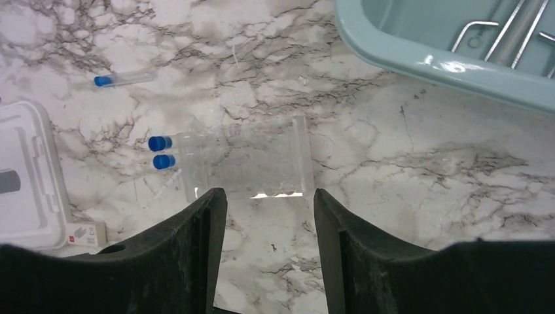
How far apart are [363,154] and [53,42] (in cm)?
42.8

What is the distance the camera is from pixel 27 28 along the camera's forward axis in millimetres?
389

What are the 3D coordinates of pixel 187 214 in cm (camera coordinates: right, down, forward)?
(-3.4, 2.1, 10.6)

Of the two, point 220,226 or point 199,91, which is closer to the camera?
point 220,226

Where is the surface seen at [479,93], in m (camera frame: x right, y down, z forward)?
(0.088, -0.029, 0.123)

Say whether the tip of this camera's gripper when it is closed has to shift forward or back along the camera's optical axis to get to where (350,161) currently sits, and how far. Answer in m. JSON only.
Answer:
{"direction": "forward", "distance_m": 0.132}

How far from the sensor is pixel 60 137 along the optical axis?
0.40 metres

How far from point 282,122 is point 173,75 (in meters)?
0.14

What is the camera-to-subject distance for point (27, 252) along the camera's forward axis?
0.04 metres

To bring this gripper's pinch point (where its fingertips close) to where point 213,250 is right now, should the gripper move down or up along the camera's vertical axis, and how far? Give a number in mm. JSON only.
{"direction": "down", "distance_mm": 20}

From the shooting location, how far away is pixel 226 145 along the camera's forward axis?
31.9 centimetres

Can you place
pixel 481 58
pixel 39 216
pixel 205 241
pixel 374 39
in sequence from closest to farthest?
pixel 205 241
pixel 374 39
pixel 481 58
pixel 39 216

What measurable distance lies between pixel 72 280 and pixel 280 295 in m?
0.31

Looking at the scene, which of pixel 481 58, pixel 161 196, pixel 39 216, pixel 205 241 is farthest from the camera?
pixel 39 216

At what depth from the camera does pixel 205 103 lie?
0.32m

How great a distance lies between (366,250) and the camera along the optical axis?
6.9cm

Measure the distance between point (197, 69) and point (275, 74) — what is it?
9.4 centimetres

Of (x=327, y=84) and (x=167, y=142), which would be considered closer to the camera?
(x=167, y=142)

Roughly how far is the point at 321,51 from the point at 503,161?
19.0 cm

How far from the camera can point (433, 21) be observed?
243mm

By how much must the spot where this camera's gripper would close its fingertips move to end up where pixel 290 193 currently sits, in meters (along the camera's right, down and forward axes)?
(0.017, 0.018, 0.155)

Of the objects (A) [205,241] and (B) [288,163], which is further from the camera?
(B) [288,163]

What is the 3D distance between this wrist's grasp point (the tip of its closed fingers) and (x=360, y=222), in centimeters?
6.2

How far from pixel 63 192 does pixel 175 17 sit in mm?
296

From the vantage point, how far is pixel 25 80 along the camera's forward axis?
1.320 feet

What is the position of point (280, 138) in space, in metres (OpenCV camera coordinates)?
(0.001, -0.021, 0.300)

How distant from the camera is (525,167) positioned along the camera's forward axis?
0.782 feet
